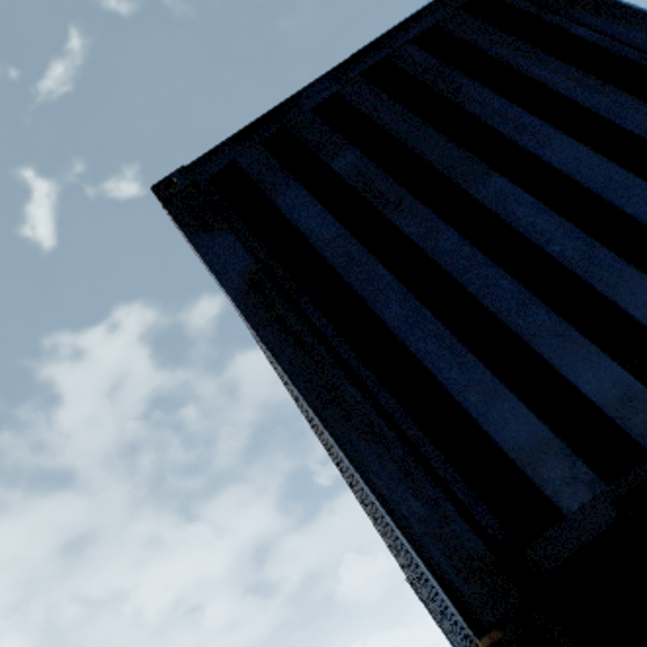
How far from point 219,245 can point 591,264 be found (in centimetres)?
173

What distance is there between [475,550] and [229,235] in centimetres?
190

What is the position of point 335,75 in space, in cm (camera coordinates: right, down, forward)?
(7, -149, 375)

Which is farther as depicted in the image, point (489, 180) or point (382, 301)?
point (489, 180)

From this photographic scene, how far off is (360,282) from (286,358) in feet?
1.64

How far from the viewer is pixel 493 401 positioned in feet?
8.15

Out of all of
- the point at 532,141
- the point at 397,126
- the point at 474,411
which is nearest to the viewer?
the point at 474,411

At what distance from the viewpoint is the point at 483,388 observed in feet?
8.27

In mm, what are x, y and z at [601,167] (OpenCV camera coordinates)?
(1235, -703, 2941)

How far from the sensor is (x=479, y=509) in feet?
7.51

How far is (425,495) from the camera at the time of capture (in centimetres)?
234

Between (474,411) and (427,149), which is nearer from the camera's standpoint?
(474,411)

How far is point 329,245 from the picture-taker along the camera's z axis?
10.1 ft

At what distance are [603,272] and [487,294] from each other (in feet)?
1.47

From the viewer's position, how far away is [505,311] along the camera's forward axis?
2675 mm

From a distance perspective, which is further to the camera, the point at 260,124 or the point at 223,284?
the point at 260,124

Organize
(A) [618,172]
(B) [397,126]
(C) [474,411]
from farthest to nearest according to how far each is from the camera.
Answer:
(B) [397,126] > (A) [618,172] > (C) [474,411]

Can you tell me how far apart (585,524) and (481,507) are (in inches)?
12.8

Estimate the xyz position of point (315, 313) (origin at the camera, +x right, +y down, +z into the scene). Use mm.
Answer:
(-39, -46, 2883)

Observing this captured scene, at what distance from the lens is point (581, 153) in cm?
301

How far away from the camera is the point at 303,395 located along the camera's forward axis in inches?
105

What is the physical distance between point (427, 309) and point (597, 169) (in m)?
1.02

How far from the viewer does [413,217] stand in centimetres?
304
